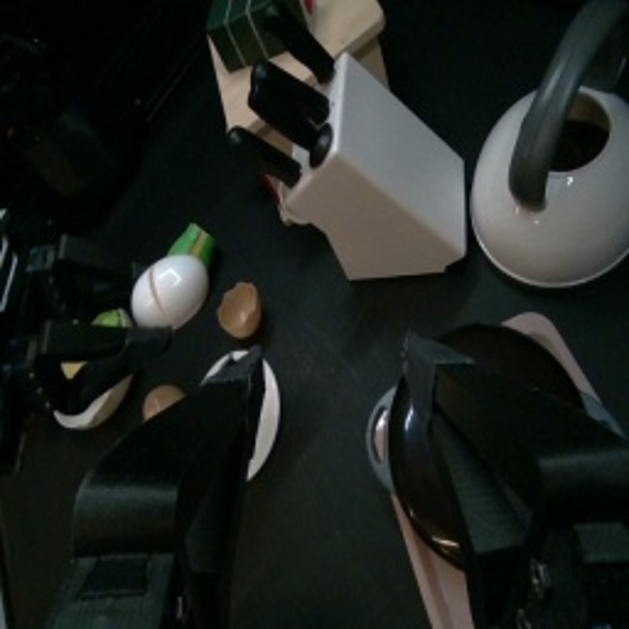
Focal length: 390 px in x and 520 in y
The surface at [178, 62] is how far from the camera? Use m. roughly 0.622 meters
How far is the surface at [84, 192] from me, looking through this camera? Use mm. roughly 562 millimeters
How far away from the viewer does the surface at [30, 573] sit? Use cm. roughly 44.5 centimeters
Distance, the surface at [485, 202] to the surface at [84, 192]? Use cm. roughly 54.2 centimeters
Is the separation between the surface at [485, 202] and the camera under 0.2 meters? no
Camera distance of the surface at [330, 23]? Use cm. roughly 33.3 centimeters
